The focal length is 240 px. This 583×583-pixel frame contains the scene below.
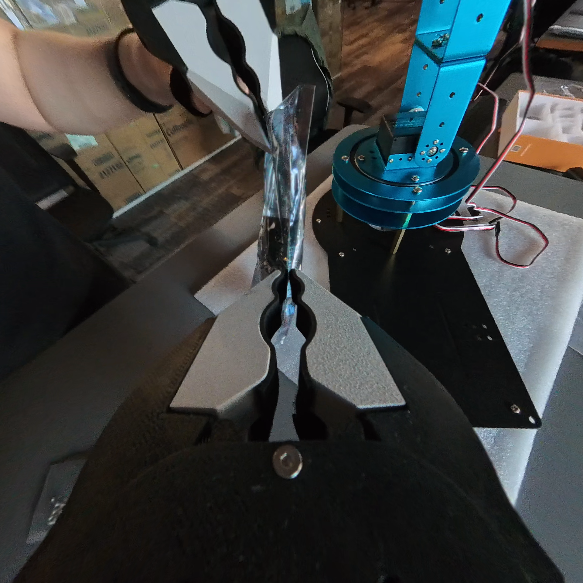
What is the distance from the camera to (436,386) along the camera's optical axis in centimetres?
6.9

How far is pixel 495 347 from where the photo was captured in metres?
0.188

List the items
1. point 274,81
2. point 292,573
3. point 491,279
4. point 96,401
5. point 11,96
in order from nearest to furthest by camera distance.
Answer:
point 292,573
point 274,81
point 96,401
point 491,279
point 11,96

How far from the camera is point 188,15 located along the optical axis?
5.62 inches

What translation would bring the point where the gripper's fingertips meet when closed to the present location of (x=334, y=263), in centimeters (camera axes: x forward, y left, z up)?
(9.2, -4.4, 1.5)

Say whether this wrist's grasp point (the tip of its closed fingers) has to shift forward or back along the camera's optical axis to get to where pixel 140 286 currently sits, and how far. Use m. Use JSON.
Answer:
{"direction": "forward", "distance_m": 0.112}

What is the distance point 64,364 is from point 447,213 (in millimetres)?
365

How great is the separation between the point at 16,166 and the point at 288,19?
159.5cm

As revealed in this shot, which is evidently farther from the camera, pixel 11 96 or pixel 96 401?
pixel 11 96

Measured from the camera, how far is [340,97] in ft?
9.475

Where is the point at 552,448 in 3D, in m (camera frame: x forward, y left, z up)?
(0.159, -0.170, -0.102)

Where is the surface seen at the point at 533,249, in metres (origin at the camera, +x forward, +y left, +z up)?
(0.238, -0.236, 0.041)

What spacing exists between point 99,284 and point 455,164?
0.396m

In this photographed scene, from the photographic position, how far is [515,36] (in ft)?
5.378

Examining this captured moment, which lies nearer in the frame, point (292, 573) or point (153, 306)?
point (292, 573)

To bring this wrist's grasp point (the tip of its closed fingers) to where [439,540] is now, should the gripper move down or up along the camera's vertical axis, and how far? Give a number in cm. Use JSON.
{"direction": "down", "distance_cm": 5.4}

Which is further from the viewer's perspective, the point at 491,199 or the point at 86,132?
the point at 86,132

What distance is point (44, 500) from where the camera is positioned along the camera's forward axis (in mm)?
168

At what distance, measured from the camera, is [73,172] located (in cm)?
168.0

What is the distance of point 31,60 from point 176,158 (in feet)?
7.841

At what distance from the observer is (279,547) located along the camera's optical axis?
40mm

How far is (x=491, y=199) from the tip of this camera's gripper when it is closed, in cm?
27.8

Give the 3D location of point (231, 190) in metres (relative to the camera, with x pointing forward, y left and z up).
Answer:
(2.142, 0.528, 0.881)

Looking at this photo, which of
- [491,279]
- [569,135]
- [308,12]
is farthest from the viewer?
[308,12]

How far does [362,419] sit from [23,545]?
0.249m

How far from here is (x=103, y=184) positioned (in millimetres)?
1887

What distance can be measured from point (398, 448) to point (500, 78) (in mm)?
2853
